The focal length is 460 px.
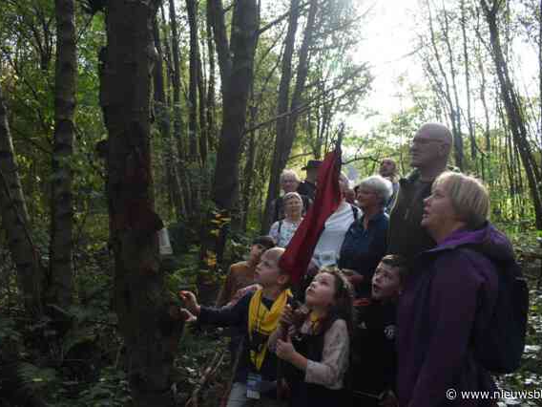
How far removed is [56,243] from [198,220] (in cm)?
302

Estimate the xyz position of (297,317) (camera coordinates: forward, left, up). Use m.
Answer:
(2.91, -0.17, -0.72)

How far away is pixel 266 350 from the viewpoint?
10.7ft

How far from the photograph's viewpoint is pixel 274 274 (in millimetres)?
3383

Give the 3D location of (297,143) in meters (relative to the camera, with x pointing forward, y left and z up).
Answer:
(26.55, -1.51, 3.43)

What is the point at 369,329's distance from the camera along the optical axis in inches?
122

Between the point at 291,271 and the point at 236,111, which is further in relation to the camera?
the point at 236,111

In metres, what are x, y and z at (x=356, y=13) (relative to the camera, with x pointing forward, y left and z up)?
(9.72, -1.80, 3.99)

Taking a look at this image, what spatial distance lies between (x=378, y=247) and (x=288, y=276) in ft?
2.92

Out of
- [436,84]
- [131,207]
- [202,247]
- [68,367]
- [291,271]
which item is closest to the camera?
[131,207]

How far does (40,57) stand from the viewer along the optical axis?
357 inches

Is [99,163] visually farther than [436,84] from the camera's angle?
No

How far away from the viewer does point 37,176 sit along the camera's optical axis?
8160 mm

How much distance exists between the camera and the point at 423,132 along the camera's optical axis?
3461 mm

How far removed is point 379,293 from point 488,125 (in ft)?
76.8

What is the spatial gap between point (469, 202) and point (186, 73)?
67.6 feet

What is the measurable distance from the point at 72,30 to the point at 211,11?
2.25 m

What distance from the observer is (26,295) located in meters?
4.66

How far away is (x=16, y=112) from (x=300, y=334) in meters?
5.36

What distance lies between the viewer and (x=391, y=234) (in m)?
3.45

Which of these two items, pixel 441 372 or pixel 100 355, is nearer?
pixel 441 372

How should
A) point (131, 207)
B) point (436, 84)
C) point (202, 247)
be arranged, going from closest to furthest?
point (131, 207)
point (202, 247)
point (436, 84)

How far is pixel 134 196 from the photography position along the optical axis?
5.98 ft
